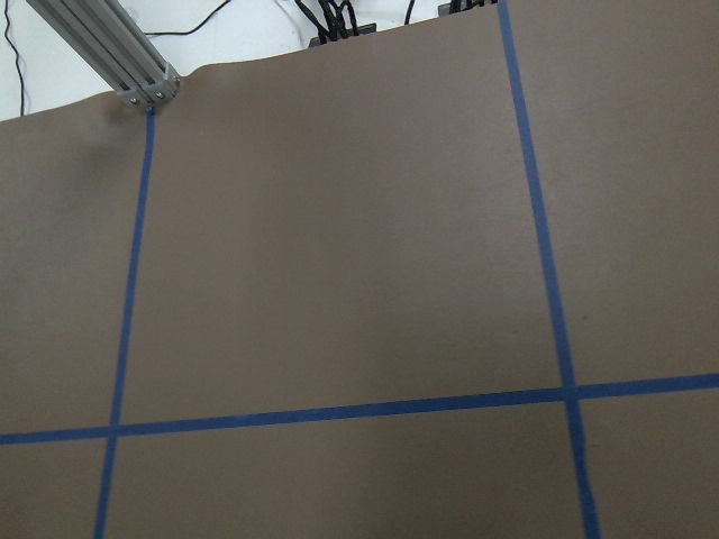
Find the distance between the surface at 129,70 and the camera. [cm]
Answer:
The camera sees the surface at 129,70 at a depth of 56.5 cm.
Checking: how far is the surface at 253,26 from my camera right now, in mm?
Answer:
The surface at 253,26 appears at a camera distance of 749 mm.
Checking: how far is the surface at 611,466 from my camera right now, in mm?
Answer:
The camera sees the surface at 611,466 at a depth of 366 mm.
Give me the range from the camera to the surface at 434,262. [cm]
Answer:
From the lens, the surface at 434,262 is about 44.9 cm away.
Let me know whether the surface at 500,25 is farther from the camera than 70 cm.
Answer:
No
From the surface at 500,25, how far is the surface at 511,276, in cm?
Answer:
Straight-line distance, the surface at 500,25 to the surface at 511,276: 26.8 cm.
